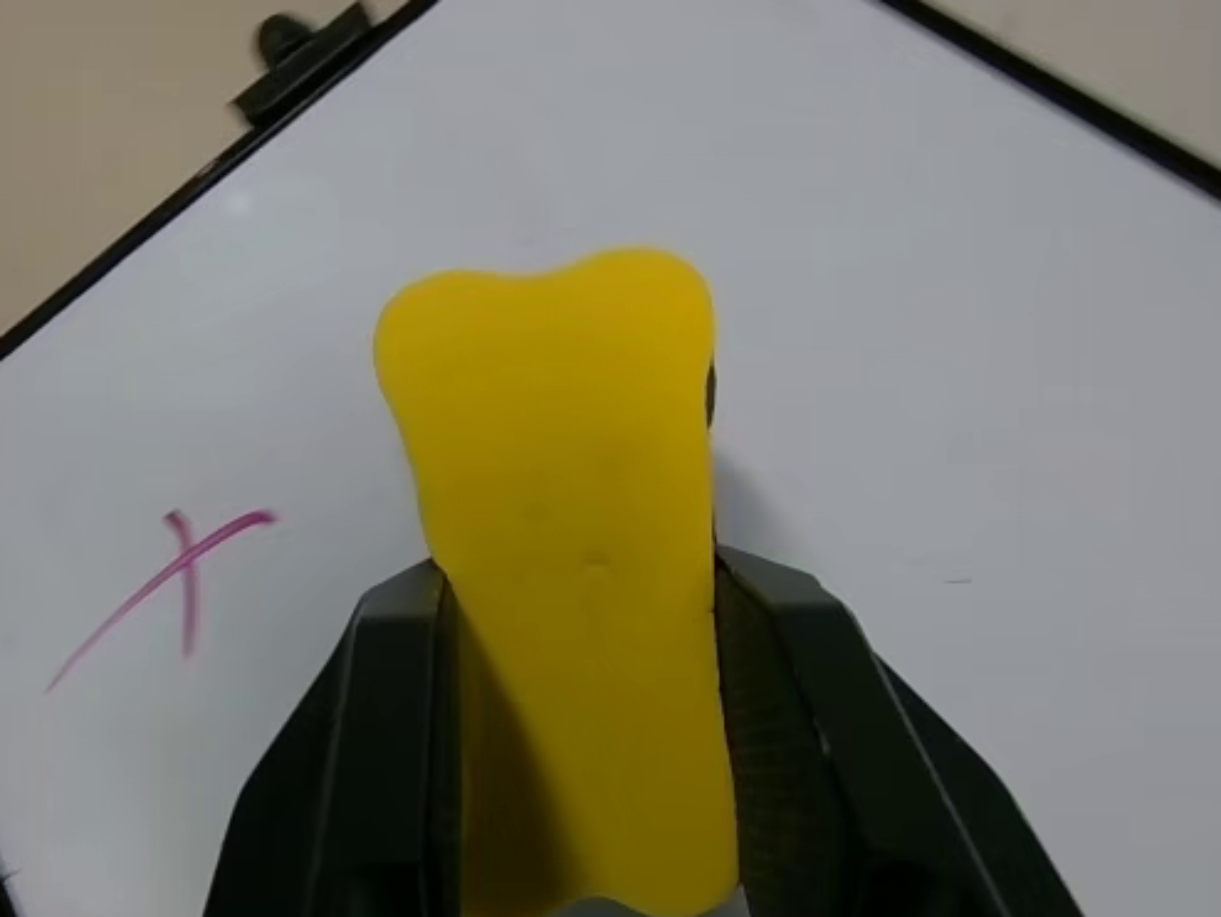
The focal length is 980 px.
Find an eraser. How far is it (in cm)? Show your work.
Location: (572, 564)
Edges: (539, 273), (582, 897)
Apparent span = √((582 - 539)² + (897 - 273)²) = 625 px
Physical span ≈ 6.2 cm
Distance = focal length × physical span / apparent span = 980 × 6.2 / 625 = 9.7 cm
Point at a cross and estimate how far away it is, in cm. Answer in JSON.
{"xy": [189, 564], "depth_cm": 15.6}
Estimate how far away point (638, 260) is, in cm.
10.2
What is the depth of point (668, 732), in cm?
9.2
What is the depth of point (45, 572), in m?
0.162
